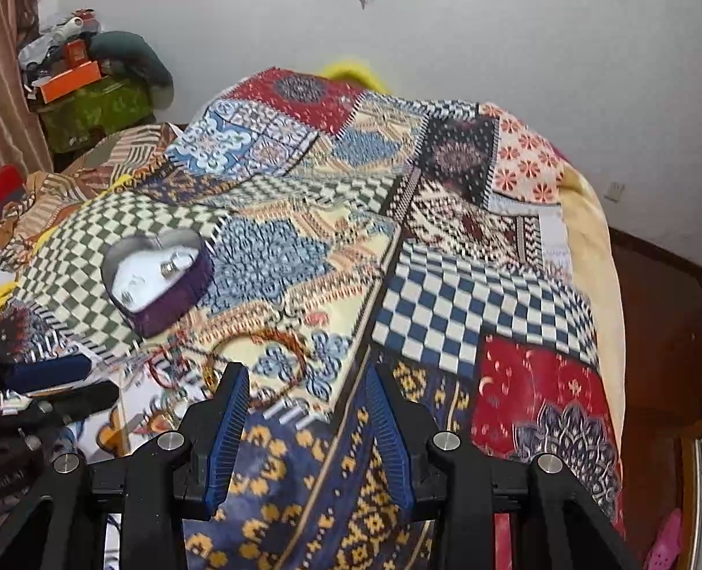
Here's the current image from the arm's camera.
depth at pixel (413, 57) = 1.14 m
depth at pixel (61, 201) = 0.68 m
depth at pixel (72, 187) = 0.76 m
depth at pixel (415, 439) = 0.08 m
